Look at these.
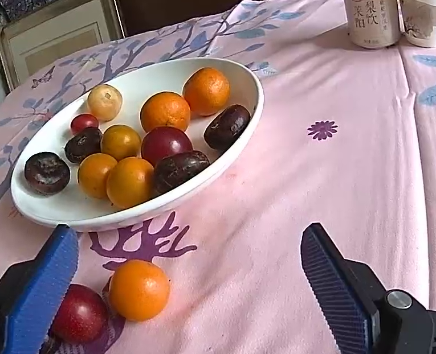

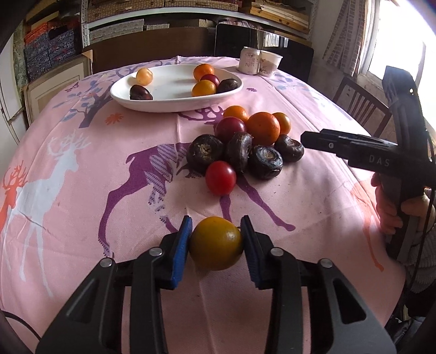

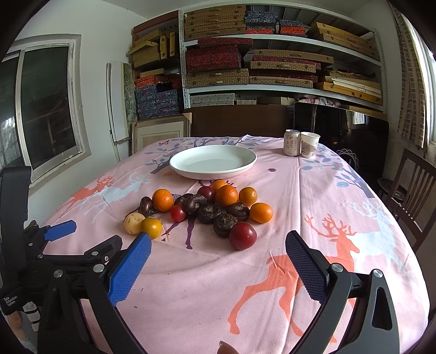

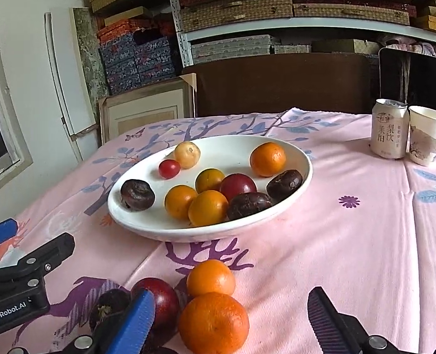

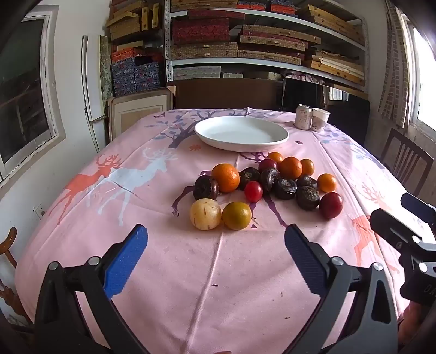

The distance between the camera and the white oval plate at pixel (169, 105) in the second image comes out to 20.0 centimetres.
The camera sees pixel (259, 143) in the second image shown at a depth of 19.7 centimetres.
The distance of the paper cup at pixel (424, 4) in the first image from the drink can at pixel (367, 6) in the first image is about 6.5 centimetres.
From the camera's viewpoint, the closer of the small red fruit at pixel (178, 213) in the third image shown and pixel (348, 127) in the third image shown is the small red fruit at pixel (178, 213) in the third image shown.
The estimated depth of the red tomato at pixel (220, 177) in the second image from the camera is 14.4 centimetres.
